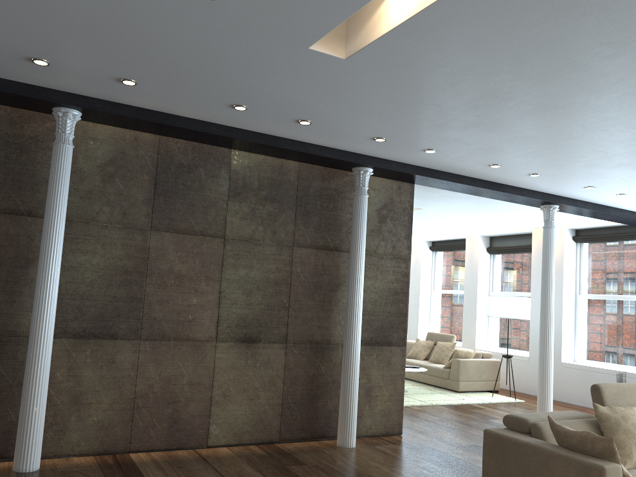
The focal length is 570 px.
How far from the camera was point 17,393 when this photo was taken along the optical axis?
15.3 feet

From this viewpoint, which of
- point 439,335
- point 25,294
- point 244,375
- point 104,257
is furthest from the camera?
point 439,335

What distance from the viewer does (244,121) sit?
5.07 m

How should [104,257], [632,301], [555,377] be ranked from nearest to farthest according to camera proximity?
[104,257] → [632,301] → [555,377]

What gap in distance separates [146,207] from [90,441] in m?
2.09

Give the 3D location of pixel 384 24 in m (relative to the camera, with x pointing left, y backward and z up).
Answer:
(-0.38, -3.25, 1.22)

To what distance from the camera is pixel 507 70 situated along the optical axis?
11.9ft

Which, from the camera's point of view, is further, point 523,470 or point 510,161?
point 510,161

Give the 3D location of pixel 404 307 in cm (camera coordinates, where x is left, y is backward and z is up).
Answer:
(-99, -659, -80)

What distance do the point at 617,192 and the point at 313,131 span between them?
4076mm

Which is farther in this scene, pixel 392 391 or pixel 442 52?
pixel 392 391

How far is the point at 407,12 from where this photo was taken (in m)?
3.06

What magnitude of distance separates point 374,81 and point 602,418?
120 inches

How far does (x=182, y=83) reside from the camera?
4232 mm

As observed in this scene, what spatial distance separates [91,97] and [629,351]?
341 inches

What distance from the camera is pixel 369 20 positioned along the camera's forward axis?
11.2 ft

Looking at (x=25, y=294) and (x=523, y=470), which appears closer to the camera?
(x=523, y=470)

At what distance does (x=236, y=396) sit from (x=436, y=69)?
359 cm

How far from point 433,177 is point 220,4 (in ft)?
12.6

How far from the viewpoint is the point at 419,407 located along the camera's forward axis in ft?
27.2

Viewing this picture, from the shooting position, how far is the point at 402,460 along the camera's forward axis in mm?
5439

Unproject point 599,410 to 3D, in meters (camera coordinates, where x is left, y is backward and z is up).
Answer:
(-2.16, -4.39, -1.32)

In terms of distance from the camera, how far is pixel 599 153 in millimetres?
5348
